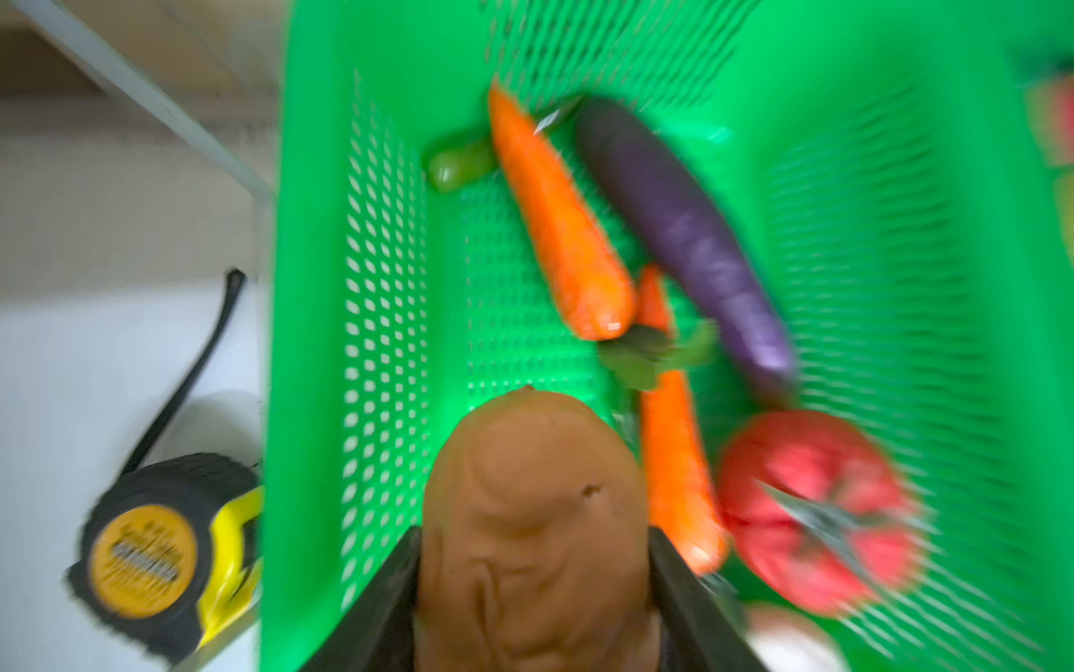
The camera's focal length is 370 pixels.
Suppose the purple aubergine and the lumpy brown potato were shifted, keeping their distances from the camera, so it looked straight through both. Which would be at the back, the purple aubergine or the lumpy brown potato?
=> the purple aubergine
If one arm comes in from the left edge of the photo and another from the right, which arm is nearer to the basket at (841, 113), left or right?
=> right
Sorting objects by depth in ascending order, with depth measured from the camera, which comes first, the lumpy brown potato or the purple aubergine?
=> the lumpy brown potato
